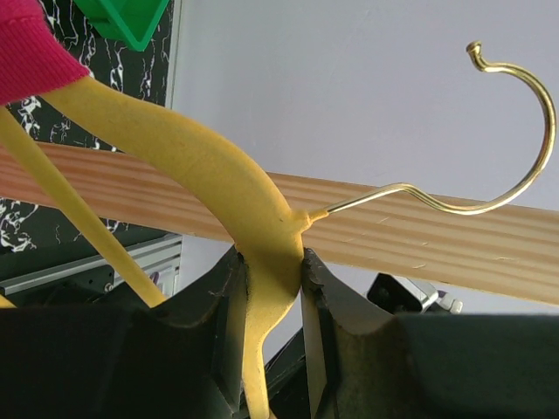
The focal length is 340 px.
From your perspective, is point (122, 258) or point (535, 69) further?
point (535, 69)

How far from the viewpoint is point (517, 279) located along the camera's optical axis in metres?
0.17

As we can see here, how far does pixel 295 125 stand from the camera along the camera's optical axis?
0.66 meters

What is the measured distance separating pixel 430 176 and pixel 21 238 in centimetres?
61.8

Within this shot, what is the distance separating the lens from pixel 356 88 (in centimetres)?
62.4

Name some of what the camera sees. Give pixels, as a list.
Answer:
- hanger [263,227]
- brass hook [549,131]

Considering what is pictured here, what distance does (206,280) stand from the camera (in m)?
0.10

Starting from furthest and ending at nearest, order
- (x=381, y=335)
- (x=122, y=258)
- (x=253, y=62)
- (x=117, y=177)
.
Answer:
(x=253, y=62), (x=117, y=177), (x=122, y=258), (x=381, y=335)

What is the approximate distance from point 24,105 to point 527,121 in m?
0.72

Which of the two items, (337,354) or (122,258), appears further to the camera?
(122,258)

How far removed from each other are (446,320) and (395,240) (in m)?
0.16

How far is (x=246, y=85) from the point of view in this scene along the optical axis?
26.75 inches

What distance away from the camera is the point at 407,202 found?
181 millimetres

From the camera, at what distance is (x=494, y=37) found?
0.56 m

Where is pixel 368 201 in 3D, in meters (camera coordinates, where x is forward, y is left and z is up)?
(0.185, -0.047, 0.006)

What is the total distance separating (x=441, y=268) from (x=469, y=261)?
0.045 feet

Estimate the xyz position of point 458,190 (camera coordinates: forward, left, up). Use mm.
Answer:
(592, -310, 39)

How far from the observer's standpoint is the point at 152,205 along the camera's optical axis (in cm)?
22.2
